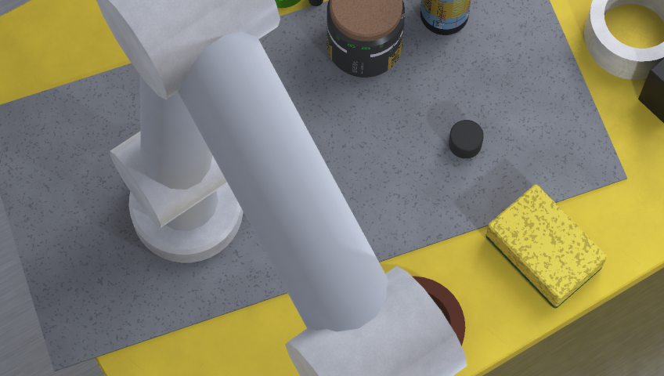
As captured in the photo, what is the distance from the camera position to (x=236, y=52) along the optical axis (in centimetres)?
120.4

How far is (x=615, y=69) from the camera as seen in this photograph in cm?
187.9

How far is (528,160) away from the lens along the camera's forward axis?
1.86 m

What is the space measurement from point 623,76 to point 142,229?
0.54m

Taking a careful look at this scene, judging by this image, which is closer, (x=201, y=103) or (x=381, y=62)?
(x=201, y=103)

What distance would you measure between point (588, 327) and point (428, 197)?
895 millimetres

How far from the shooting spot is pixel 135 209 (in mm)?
1800

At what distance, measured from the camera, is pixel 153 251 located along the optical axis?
71.41 inches

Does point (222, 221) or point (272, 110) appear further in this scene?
point (222, 221)

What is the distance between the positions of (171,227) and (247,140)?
600mm

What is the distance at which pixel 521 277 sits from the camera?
1.81m

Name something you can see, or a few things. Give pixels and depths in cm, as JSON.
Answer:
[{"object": "cylinder", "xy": [466, 139], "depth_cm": 183.8}]

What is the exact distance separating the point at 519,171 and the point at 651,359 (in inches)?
34.98

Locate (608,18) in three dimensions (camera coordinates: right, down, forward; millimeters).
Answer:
(302, -185, 1917)

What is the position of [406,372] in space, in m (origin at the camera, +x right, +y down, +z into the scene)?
(0.052, 0.128, 1.214)

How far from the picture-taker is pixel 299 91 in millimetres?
1884

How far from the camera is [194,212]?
1.75 metres
